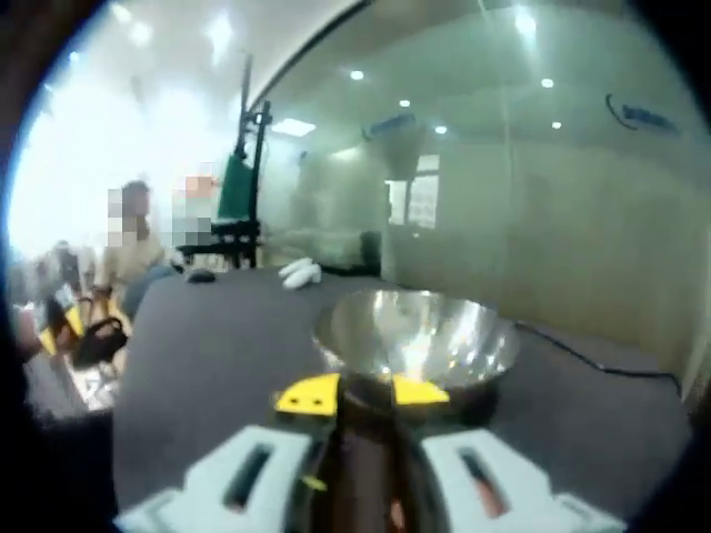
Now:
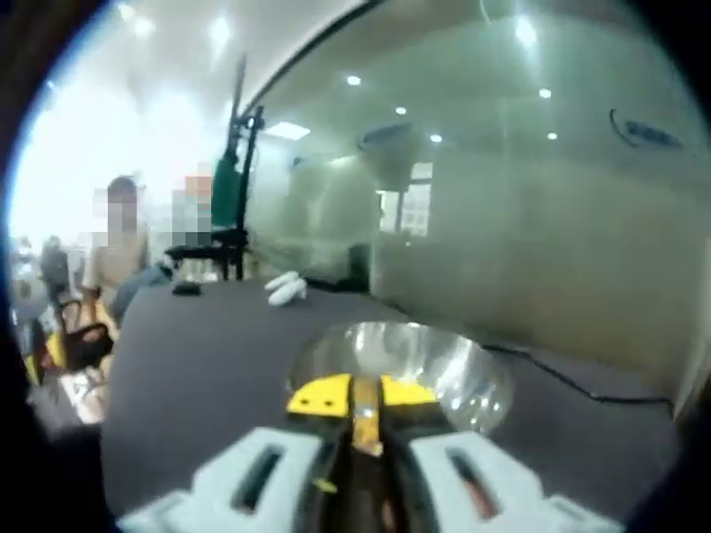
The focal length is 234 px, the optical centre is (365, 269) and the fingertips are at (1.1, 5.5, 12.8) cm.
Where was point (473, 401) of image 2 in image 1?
[482, 358]
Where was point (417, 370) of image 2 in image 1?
[430, 331]
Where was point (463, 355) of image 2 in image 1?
[473, 319]
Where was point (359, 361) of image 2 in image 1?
[373, 325]
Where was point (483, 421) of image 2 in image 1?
[489, 379]
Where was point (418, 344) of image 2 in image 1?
[430, 311]
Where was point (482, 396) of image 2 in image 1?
[490, 354]
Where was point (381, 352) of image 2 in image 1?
[397, 316]
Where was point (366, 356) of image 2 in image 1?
[383, 321]
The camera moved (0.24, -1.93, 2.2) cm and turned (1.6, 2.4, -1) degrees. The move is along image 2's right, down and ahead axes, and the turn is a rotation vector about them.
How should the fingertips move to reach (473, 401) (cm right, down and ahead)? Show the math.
In image 1: (482, 358)
Lens distortion: too large to triangulate
Estimated depth ≈ 17.3 cm
Right of the camera ≈ 10.0 cm
Down from the camera ≈ 12.1 cm
Offset = (right, down, depth) - fingertips = (10.0, 12.1, 17.3) - (1.1, 5.5, 12.8) = (8.9, 6.6, 4.5) cm
Between the fingers? no
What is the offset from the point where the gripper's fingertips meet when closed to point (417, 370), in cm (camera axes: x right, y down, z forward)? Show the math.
In image 1: (430, 331)
Lens distortion: too large to triangulate
Estimated depth ≈ 24.2 cm
Right of the camera ≈ 5.9 cm
Down from the camera ≈ 11.4 cm
Offset = (right, down, depth) - fingertips = (5.9, 11.4, 24.2) - (1.1, 5.5, 12.8) = (4.8, 5.9, 11.4) cm
Between the fingers? no
